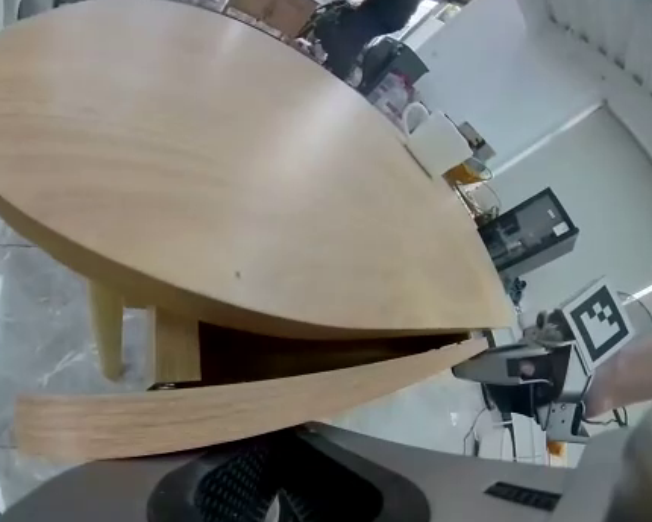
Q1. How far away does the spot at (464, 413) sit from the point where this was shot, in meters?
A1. It's roughly 1.152 meters from the lens.

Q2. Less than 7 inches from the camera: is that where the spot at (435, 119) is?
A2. no

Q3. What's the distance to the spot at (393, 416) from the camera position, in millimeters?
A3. Roughly 729 millimeters from the viewpoint.

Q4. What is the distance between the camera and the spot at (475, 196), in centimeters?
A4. Maybe 254.5 centimeters.

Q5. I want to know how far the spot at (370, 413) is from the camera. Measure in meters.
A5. It's about 0.661 meters away.

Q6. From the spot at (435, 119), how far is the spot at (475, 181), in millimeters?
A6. I get 1974 millimeters.

